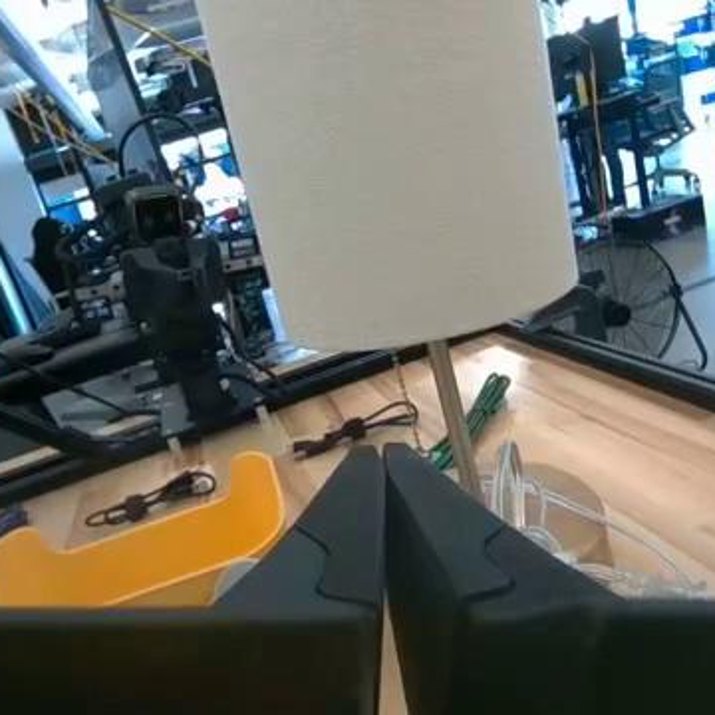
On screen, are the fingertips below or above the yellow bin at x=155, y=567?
above
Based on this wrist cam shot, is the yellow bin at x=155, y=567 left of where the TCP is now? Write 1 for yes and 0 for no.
1
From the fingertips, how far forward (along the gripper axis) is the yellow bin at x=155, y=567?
28.4 cm
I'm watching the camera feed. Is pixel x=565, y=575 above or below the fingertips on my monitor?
below
